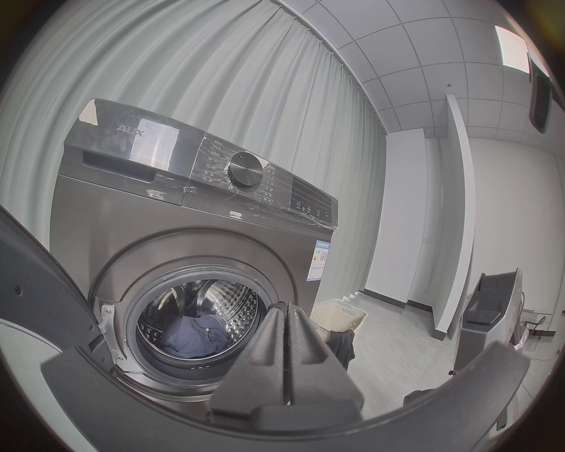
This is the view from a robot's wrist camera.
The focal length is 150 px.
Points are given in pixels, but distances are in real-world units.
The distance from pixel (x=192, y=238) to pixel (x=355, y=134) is 197.9 centimetres.
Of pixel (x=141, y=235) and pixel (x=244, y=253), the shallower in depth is pixel (x=141, y=235).
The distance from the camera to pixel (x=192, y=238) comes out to 21.9 centimetres.
